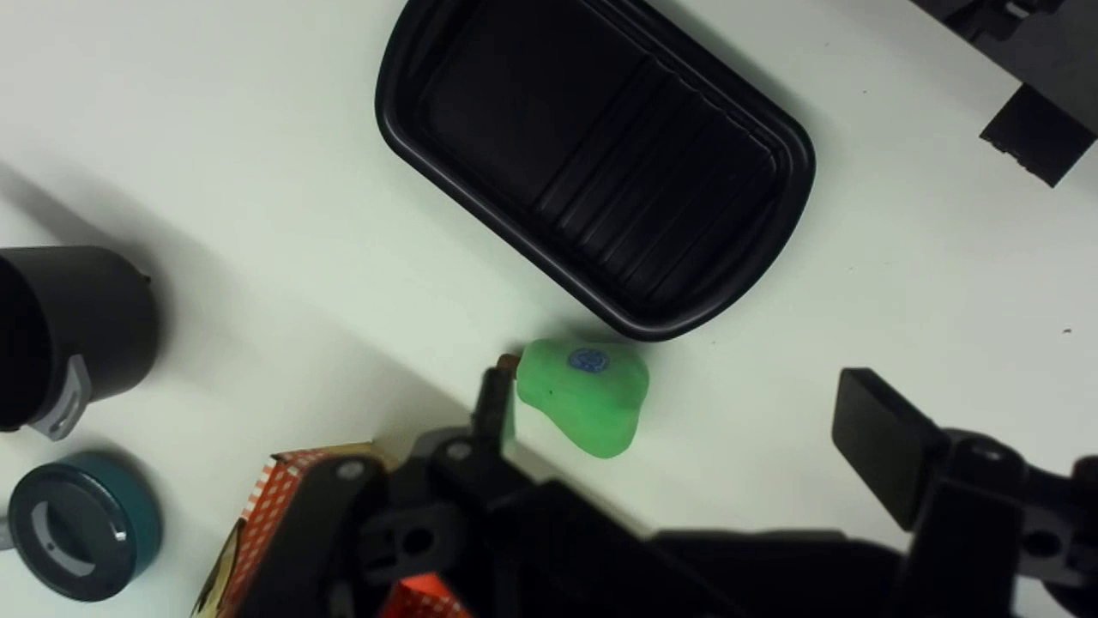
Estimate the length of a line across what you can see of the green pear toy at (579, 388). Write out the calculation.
Actual size ≈ 6.0 cm
Edges: (566, 437), (593, 342)
Size in the image = √((593 - 566)² + (437 - 342)²) = 99 px
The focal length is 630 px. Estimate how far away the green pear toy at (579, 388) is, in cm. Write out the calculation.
Depth = focal length × actual size / size in the image = 630 × 6.0 / 99 = 38.2 cm
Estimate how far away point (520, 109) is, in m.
0.398
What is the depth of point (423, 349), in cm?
43.8
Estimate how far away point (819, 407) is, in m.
0.401
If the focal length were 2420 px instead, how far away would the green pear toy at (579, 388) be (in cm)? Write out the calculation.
Depth = focal length × actual size / size in the image = 2420 × 6.0 / 99 = 146.7 cm
